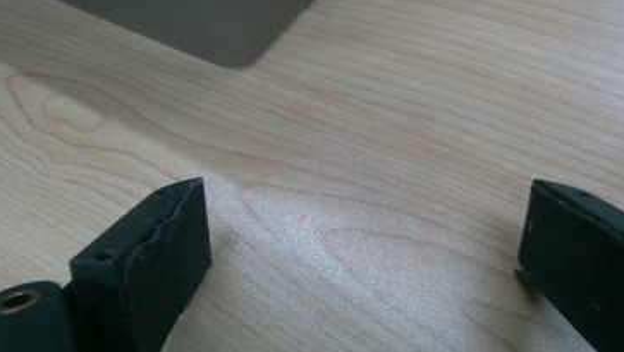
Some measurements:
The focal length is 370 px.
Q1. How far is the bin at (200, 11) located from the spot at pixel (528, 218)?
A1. Around 10.8 centimeters, point to point.

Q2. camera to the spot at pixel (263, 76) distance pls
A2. About 13.2 centimeters.

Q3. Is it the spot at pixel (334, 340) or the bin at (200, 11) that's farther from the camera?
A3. The bin at (200, 11) is further away.

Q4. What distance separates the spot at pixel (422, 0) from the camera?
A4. I'd estimate 15.0 centimeters.

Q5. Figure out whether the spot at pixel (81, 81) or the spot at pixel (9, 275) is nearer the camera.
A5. The spot at pixel (9, 275) is nearer the lens.

